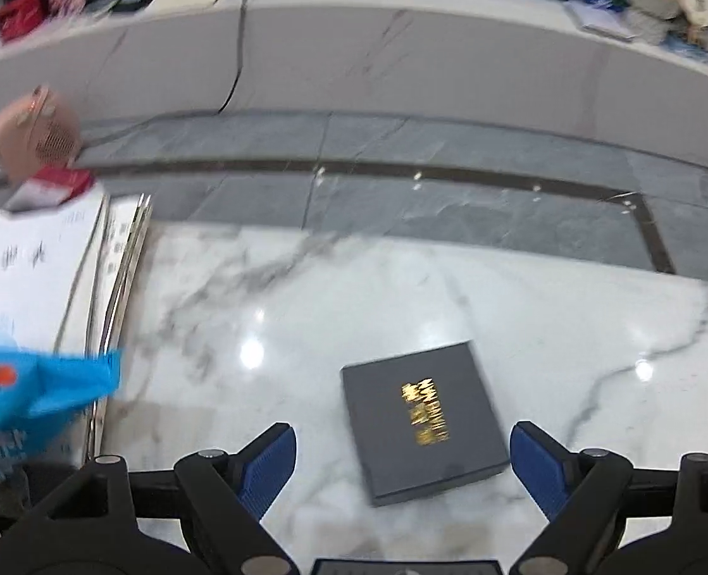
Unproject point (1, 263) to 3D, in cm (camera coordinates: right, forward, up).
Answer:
(-27.9, 29.6, 2.4)

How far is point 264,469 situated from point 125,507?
0.166 ft

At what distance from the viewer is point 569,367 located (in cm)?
28.4

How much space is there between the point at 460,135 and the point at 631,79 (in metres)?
0.477

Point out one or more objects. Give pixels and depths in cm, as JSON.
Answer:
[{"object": "white marble table", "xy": [625, 340], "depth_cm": 29.6}]

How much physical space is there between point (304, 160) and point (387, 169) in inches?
7.48

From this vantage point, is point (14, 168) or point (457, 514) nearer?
point (457, 514)

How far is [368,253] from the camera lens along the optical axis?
342 millimetres

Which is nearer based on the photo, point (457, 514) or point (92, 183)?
point (457, 514)

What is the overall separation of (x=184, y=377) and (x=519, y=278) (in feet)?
0.788

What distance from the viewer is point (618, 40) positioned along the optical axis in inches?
36.04

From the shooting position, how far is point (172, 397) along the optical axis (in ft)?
0.901

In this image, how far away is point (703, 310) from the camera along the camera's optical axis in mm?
312

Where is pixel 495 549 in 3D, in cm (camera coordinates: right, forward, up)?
(7.4, 21.8, -14.1)

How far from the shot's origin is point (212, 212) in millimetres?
954

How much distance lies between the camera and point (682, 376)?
277mm

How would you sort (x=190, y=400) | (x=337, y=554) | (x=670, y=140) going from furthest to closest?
(x=670, y=140) > (x=190, y=400) > (x=337, y=554)

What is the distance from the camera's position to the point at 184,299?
1.045 feet
